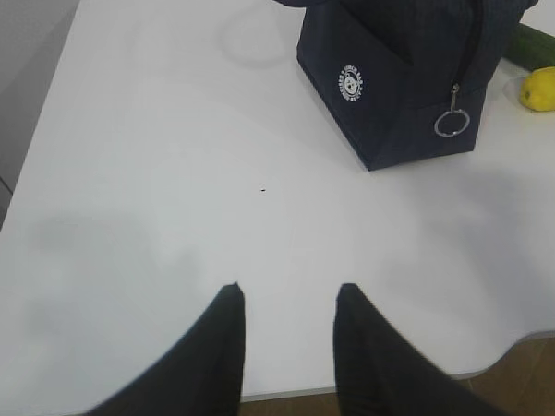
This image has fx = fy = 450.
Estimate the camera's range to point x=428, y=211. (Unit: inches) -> Approximately 16.8 inches.
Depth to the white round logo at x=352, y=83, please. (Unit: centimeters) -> Approximately 44.5 centimeters.
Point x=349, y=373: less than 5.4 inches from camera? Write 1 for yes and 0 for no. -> 1
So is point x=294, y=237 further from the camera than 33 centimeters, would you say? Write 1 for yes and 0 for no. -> 1
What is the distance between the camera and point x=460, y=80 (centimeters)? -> Somewhere near 38.0 centimeters.
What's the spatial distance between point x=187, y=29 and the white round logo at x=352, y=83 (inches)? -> roughly 11.6 inches
